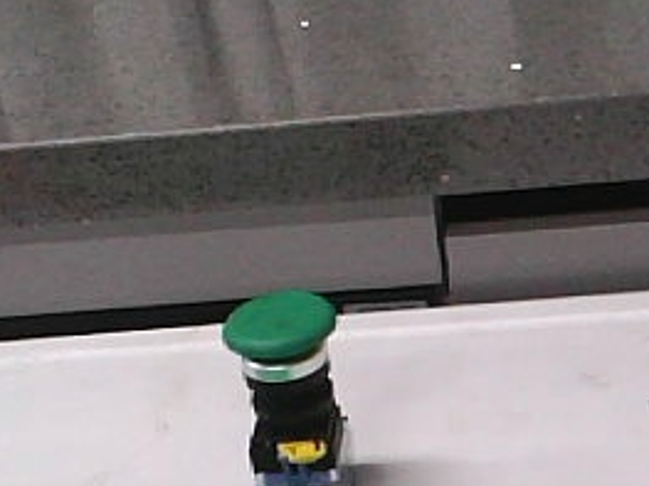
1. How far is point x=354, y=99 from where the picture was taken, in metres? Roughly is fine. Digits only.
0.54
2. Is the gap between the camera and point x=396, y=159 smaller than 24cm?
no
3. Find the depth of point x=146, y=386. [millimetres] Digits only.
535
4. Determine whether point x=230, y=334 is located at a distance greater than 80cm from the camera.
no
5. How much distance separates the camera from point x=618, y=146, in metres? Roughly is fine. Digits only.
0.51
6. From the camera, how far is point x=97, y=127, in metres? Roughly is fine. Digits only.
0.55
